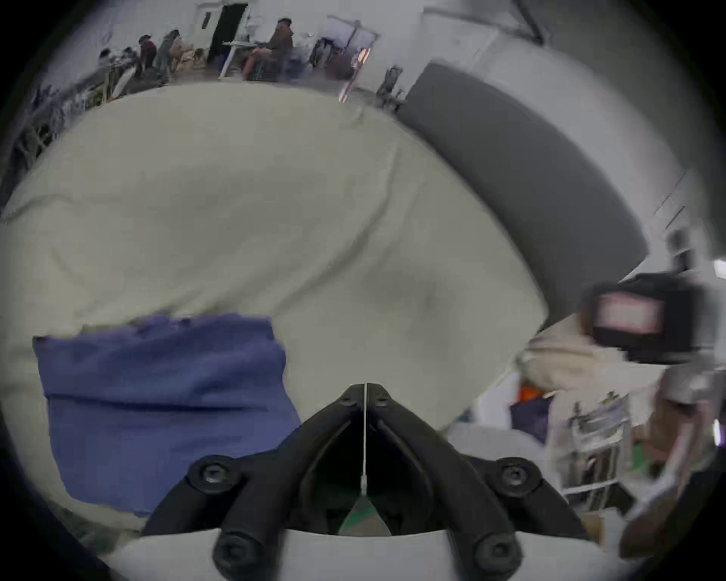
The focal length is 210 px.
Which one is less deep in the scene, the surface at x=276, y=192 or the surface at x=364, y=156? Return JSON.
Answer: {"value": "surface at x=276, y=192"}
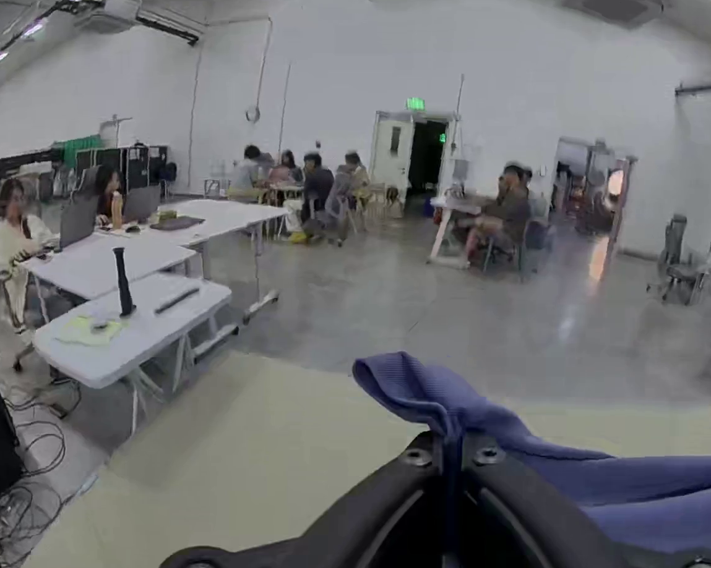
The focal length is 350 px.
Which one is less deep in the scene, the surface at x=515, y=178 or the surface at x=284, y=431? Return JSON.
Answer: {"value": "surface at x=284, y=431"}
